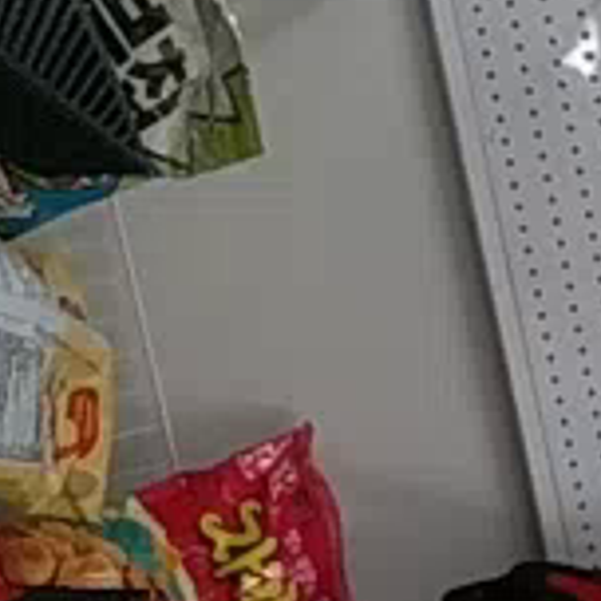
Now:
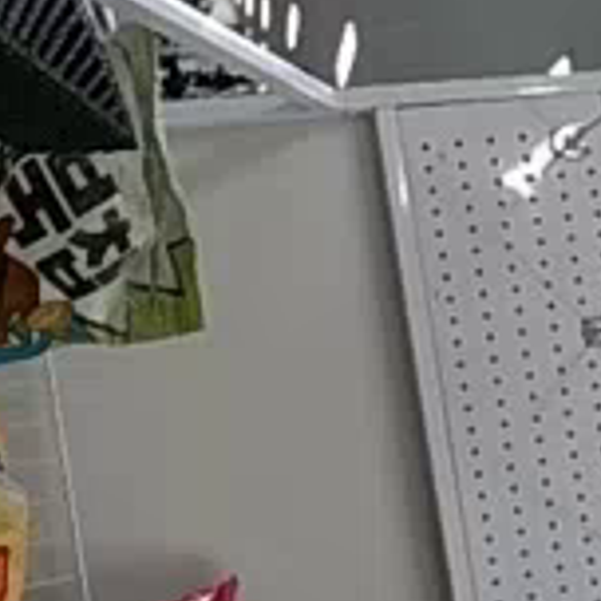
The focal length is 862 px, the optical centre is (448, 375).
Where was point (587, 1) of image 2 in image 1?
out of view
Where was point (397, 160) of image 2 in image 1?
[444, 2]
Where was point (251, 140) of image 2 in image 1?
out of view
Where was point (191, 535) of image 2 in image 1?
[266, 386]
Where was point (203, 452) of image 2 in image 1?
[272, 306]
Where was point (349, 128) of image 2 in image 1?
out of view
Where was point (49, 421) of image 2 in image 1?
[124, 280]
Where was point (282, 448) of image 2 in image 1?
[348, 299]
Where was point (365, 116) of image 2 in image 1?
out of view
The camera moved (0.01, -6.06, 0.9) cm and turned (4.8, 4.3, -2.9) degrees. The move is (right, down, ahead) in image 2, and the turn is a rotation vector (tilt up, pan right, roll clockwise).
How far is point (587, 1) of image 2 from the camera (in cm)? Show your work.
Match in image 1: out of view, so can't triangulate
Depth ≈ 224.6 cm
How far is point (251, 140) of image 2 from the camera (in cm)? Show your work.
Match in image 1: out of view, so can't triangulate
Depth ≈ 62.0 cm
